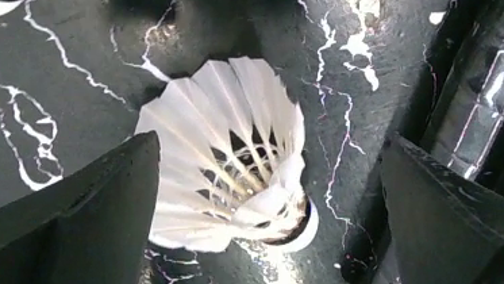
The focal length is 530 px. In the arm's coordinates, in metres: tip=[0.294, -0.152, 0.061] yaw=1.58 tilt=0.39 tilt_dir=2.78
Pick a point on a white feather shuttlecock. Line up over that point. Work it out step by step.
White feather shuttlecock: pixel (227, 153)
Spot straight below the gripper: (252, 68)
Offset right in the image ≈ -0.010 m
Offset up in the image ≈ -0.026 m
Image right, in the arm's axes = (cos(yaw), sin(yaw)) = (cos(1.58), sin(1.58)) = (-0.009, 1.000)
Image up, in the arm's axes = (-sin(yaw), cos(yaw)) = (-1.000, -0.009)
Move = offset right × image right + offset up × image up = -0.010 × (-0.009, 1.000) + (-0.026) × (-1.000, -0.009) = (0.026, -0.010) m
Goal = tip + move = (0.294, -0.152) + (0.026, -0.010) = (0.320, -0.162) m
Length of the move = √(0.026² + (-0.010)²) = 0.028 m
Already lined up (within 0.02 m)? 0.028 ≥ 0.02, so no
